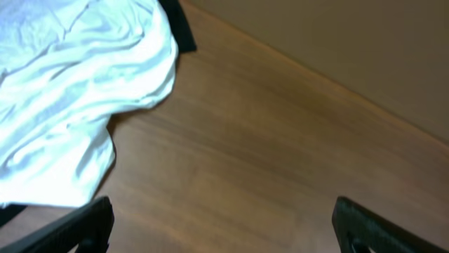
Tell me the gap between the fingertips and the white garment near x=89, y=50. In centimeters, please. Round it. 32
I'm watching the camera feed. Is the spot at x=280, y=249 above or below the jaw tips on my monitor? below
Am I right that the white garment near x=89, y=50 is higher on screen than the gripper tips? yes
